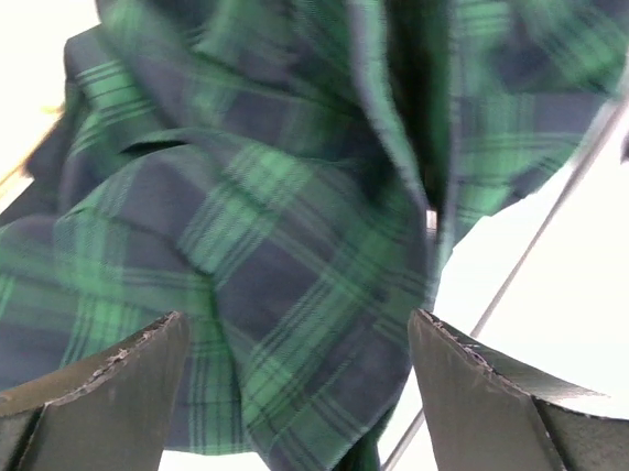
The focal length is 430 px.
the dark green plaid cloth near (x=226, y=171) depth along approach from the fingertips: 11 centimeters
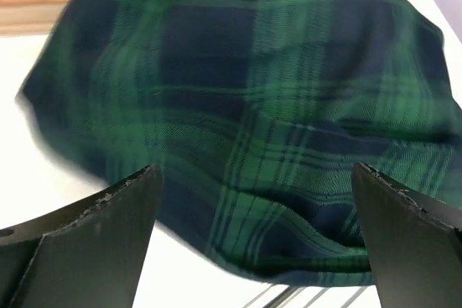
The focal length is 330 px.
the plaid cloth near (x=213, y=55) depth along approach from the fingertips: 5 centimeters
